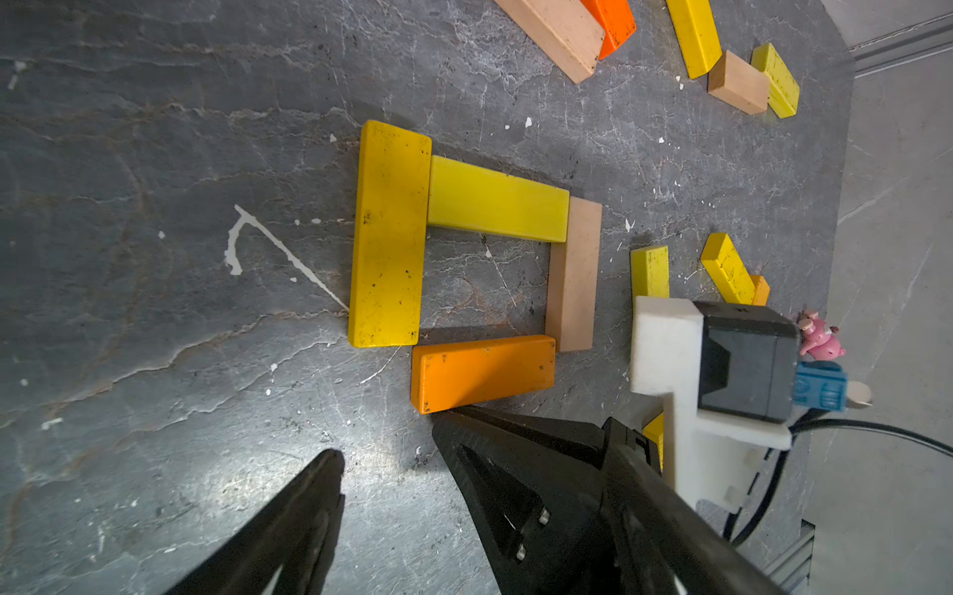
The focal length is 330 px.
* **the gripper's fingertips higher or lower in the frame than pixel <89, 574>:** Higher.
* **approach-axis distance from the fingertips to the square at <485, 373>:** 7 cm.
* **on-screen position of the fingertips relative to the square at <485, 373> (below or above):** Below.
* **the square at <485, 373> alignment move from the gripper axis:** Right 1 cm; down 3 cm.
